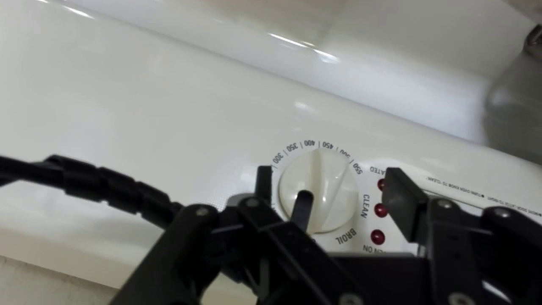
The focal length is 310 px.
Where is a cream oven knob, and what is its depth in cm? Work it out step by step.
Location: (341, 191)
Opposite edges: (304, 152), (329, 231)
Size in the image = sqrt((329 - 304)^2 + (231 - 152)^2) = 83 px
Physical size: about 5.2 cm
Depth = focal length * physical size / size in the image = 310 * 5.2 / 83 = 19.4 cm
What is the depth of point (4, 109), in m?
0.184
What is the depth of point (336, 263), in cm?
8.1
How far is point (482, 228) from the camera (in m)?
0.116
